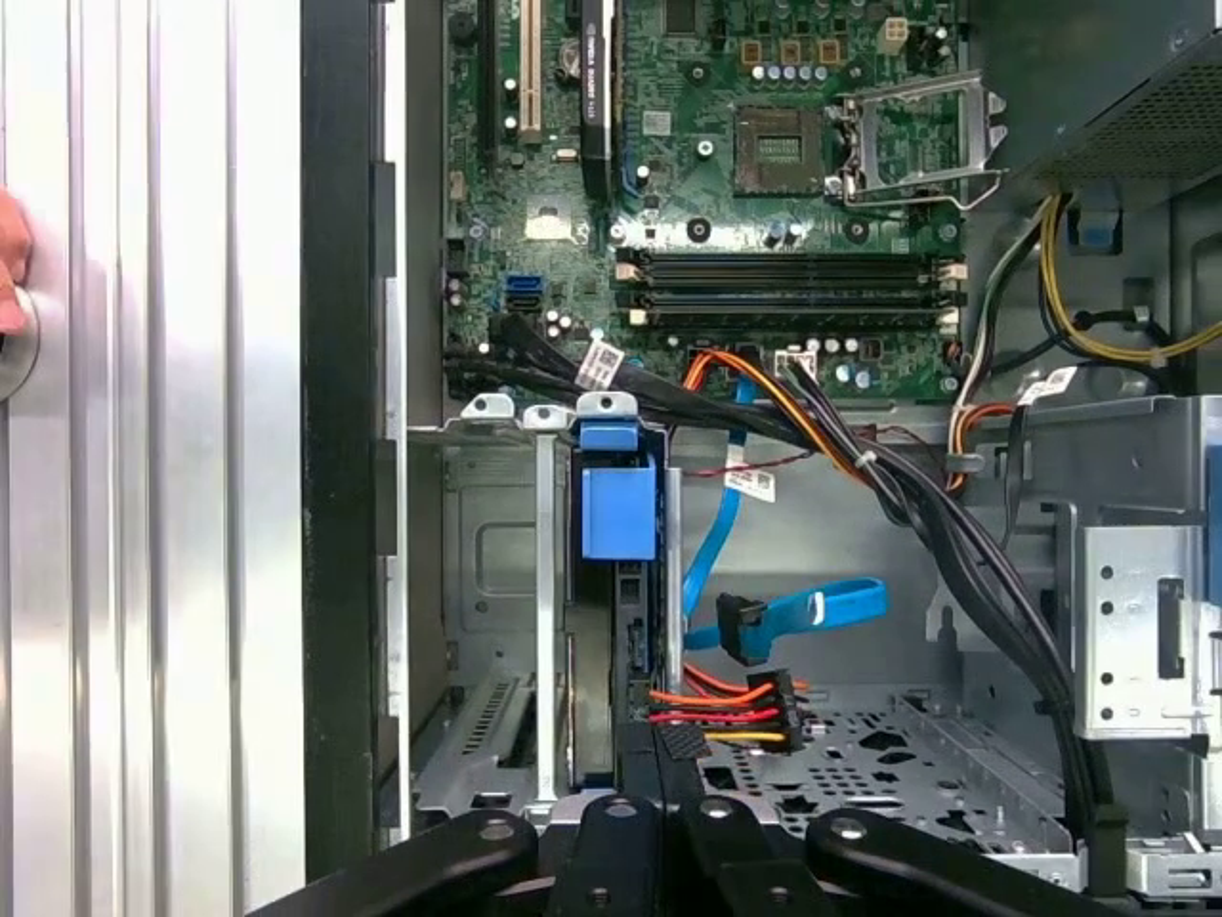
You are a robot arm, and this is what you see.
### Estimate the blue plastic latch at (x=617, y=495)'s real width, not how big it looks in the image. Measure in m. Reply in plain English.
0.021 m

